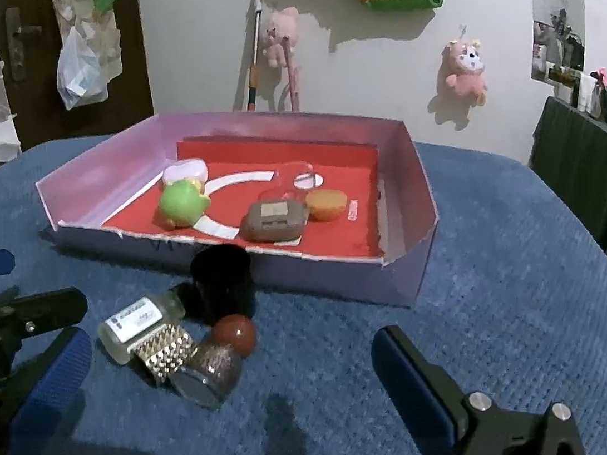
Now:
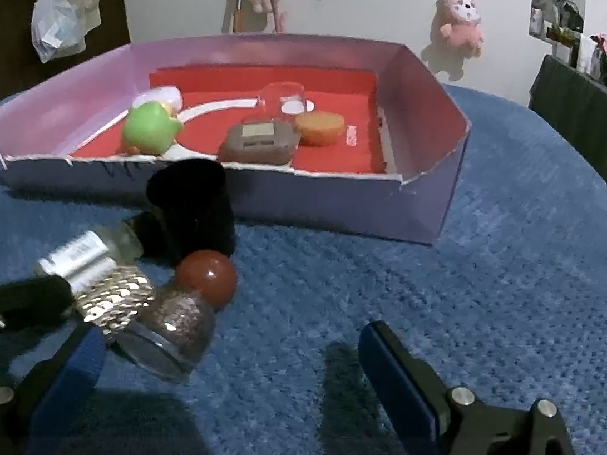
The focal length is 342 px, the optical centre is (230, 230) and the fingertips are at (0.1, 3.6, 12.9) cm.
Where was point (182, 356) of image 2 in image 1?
[220, 390]
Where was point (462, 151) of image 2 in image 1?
[433, 236]
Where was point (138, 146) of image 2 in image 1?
[173, 218]
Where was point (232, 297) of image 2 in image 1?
[253, 348]
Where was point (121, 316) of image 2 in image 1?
[171, 362]
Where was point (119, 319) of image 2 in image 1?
[170, 365]
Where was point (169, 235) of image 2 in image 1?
[206, 302]
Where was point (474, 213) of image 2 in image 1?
[452, 278]
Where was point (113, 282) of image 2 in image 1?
[164, 338]
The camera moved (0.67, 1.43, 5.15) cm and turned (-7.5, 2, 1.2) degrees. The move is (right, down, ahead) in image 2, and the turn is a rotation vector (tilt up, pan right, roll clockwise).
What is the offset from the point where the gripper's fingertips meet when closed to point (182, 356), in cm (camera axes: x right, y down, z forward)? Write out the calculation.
In image 1: (220, 390)
Lens distortion: large, but it has little effect on this depth
Without the rotation = (220, 390) rotated by (7.5, -2, -1.2) degrees = (212, 339)
Parallax in x = 212 − 182 = 30 px
Pixels from centre = 212 − 230 = -18 px
Depth = (focal length × move right − pixels from centre × move ahead) ÷ parallax = (342 × 0.67 − (-18) × 5.15) ÷ 30 = (229.14 − (-92.7)) ÷ 30 = 321.84 ÷ 30 = 10.7 cm
Right of the camera ≈ -1.6 cm
Down from the camera ≈ 4.2 cm
From the fingertips = (right, down, depth) − fingertips = (-1.6, 4.2, 10.7) − (0.1, 3.6, 12.9) = (-1.7, 0.6, -2.2) cm
Is that point where the fingertips would close? yes
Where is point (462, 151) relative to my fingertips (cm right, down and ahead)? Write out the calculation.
In image 1: (433, 236)
Lens distortion: too large to triangulate
Estimated depth ≈ 12.2 cm
Right of the camera ≈ 10.2 cm
Down from the camera ≈ -3.5 cm
From the fingertips = (right, down, depth) − fingertips = (10.2, -3.5, 12.2) − (0.1, 3.6, 12.9) = (10.1, -7.1, -0.7) cm
Is that point where the fingertips would close? no
